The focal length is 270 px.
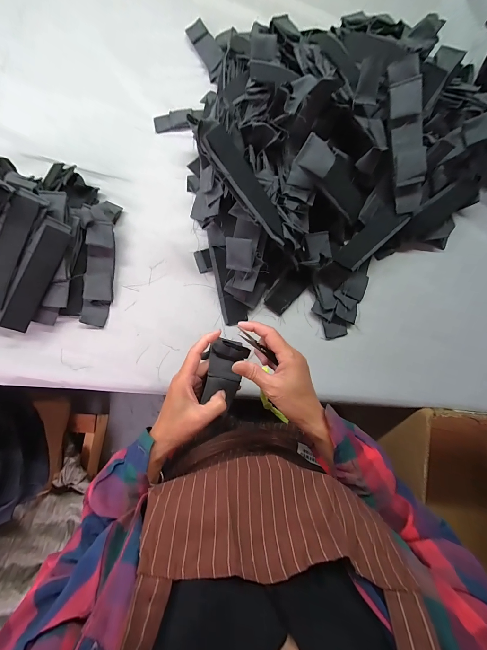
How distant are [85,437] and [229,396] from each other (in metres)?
1.004

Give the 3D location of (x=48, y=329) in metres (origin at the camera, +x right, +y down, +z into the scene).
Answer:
(-0.361, 0.009, 0.504)

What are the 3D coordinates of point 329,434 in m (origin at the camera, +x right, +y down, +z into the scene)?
(0.100, 0.126, 0.316)

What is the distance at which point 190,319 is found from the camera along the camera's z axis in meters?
0.515

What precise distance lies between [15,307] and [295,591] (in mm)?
534

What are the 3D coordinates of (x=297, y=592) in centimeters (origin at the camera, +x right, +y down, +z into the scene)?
(4.0, 19.7, 20.0)

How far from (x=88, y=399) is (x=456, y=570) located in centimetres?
123.5

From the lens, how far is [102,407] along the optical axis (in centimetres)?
115.8

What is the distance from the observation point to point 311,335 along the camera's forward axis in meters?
0.517

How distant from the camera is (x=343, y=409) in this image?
28.54 inches

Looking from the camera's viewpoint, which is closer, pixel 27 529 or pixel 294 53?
pixel 294 53

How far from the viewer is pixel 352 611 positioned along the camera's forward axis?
0.191m

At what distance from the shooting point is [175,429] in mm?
314

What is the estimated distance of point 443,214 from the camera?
513mm

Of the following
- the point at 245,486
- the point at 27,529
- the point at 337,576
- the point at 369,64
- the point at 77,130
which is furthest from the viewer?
the point at 27,529

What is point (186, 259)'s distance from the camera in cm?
54.1

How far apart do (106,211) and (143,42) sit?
491 millimetres

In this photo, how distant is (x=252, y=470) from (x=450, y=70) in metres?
0.655

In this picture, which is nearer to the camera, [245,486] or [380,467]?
[245,486]

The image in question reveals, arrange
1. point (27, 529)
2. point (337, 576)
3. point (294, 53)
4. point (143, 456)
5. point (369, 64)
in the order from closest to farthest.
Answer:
point (337, 576) → point (143, 456) → point (369, 64) → point (294, 53) → point (27, 529)

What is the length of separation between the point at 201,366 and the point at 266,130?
14.94 inches

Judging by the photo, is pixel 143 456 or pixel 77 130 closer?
pixel 143 456

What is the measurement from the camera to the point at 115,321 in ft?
1.667
